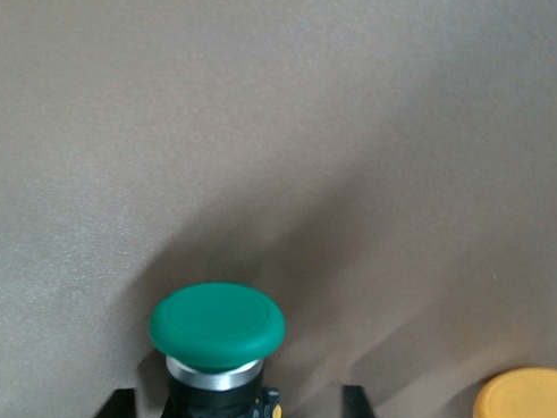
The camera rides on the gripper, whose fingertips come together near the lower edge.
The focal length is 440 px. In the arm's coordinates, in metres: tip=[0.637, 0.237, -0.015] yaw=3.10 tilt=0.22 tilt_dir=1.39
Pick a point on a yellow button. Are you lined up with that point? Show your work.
Yellow button: pixel (540, 417)
Going straight down, the gripper lands at: (240, 404)
Offset right in the picture: about 0.094 m
Offset up in the picture: about 0.016 m, ignoring height (the point only appears below the landing spot because of the viewpoint)
Picture right, in the arm's axes = (cos(yaw), sin(yaw)) = (cos(3.10), sin(3.10)) = (-0.999, 0.042)
Picture up, in the arm's axes = (-sin(yaw), cos(yaw)) = (-0.042, -0.999)
Move = offset right * picture right + offset up * picture up = 0.094 * (-0.999, 0.042) + 0.016 * (-0.042, -0.999) = (-0.095, -0.012) m
Target = tip + move = (0.637, 0.237) + (-0.095, -0.012) = (0.542, 0.225) m
Length of the move = sqrt((-0.095)^2 + (-0.012)^2) = 0.096 m
Lined up (within 0.02 m)? 0.096 >= 0.02, so no
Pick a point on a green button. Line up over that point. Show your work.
Green button: pixel (217, 326)
Going straight down, the gripper lands at: (240, 404)
Offset right in the picture: about -0.001 m
Offset up in the picture: about 0.050 m
Picture right, in the arm's axes = (cos(yaw), sin(yaw)) = (cos(3.10), sin(3.10)) = (-0.999, 0.042)
Picture up, in the arm's axes = (-sin(yaw), cos(yaw)) = (-0.042, -0.999)
Move = offset right * picture right + offset up * picture up = -0.001 * (-0.999, 0.042) + 0.050 * (-0.042, -0.999) = (-0.001, -0.050) m
Target = tip + move = (0.637, 0.237) + (-0.001, -0.050) = (0.636, 0.187) m
Length of the move = sqrt((-0.001)^2 + (-0.050)^2) = 0.050 m
Already lined up (within 0.02 m)? 0.050 >= 0.02, so no
